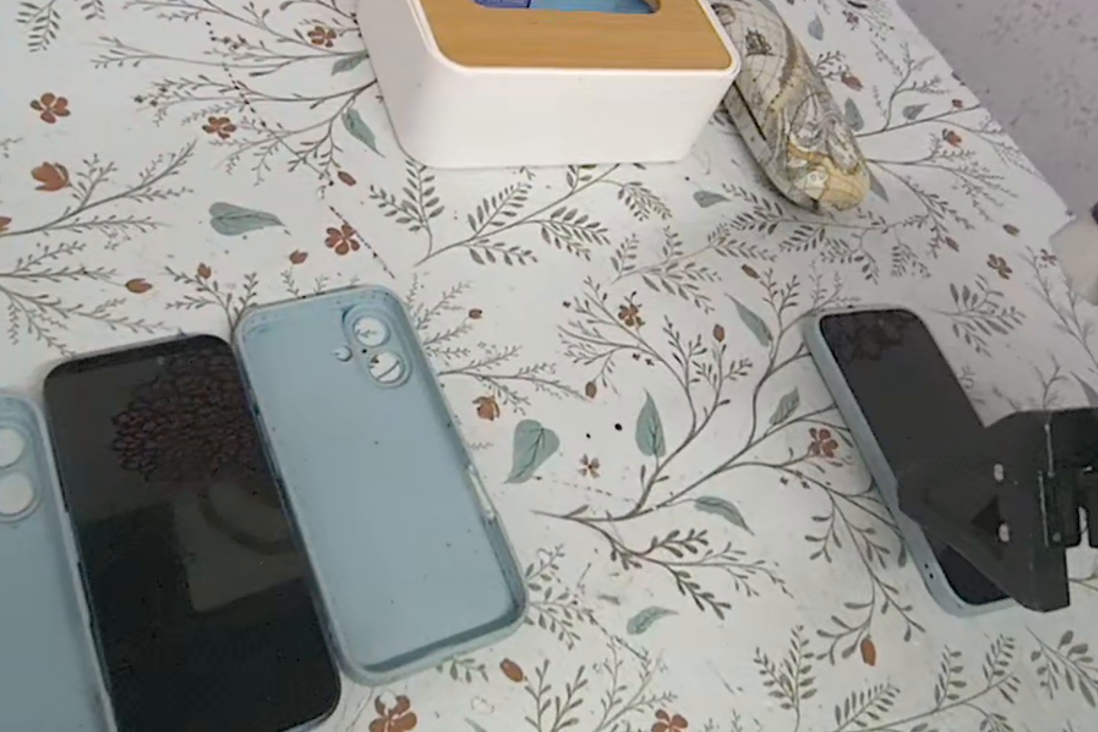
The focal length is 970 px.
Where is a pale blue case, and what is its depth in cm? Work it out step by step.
Position in the image: (396, 521)
Edges: (306, 299), (445, 656)
Size in pixels = √((445 − 306)² + (656 − 299)²) = 383 px
Real size ≈ 15.0 cm
Distance from the camera = focal length × real size ÷ size in pixels = 970 × 15.0 ÷ 383 = 38.0 cm
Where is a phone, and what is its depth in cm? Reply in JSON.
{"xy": [223, 677], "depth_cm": 31.8}
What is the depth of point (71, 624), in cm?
31.8
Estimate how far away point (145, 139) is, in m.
0.44
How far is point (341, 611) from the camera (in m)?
0.34
